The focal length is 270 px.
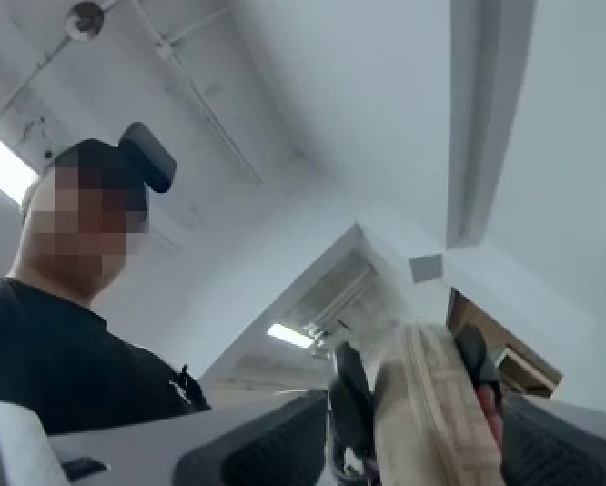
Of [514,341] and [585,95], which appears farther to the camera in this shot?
[514,341]

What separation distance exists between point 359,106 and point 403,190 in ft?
1.805

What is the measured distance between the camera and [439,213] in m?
1.381

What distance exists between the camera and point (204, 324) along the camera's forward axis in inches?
91.91

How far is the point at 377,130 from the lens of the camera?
1328 millimetres

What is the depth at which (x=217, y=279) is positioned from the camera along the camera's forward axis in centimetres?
249.0

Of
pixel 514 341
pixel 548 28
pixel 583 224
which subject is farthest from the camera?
pixel 514 341

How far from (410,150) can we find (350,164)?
0.786 metres

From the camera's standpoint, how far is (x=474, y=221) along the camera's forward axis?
139.7 centimetres

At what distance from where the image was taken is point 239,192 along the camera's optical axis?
9.547 ft

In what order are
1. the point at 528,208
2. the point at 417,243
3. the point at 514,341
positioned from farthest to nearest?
the point at 514,341
the point at 417,243
the point at 528,208

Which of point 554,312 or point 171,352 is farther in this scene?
point 171,352

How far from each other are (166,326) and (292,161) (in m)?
1.964

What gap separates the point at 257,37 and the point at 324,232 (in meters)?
1.459

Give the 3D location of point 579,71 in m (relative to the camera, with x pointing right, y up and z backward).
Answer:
(0.699, 0.513, -0.437)

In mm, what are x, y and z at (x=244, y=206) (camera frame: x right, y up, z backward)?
(-564, 347, -2775)

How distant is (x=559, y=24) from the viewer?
16.11 inches

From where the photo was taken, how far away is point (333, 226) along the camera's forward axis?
2192 mm

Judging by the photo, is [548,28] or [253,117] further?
[253,117]

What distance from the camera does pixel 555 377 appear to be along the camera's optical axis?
1.828m

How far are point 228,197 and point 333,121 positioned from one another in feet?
5.208

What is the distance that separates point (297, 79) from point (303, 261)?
1269 millimetres

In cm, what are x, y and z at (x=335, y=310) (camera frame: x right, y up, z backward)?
(54.8, -120.1, -485.0)
